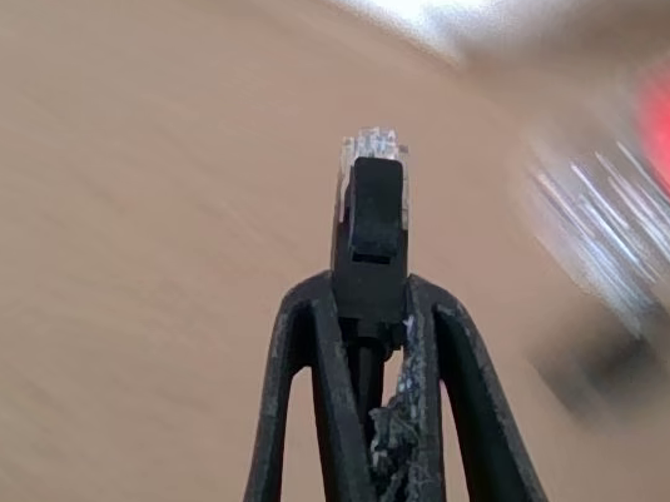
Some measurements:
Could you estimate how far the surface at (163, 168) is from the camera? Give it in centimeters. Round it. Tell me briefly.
About 25 cm from the camera.
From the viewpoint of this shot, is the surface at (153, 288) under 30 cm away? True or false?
True.
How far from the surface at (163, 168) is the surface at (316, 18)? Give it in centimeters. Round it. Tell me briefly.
It's about 10 cm.
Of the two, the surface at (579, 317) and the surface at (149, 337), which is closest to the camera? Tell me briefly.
I'd say the surface at (149, 337).
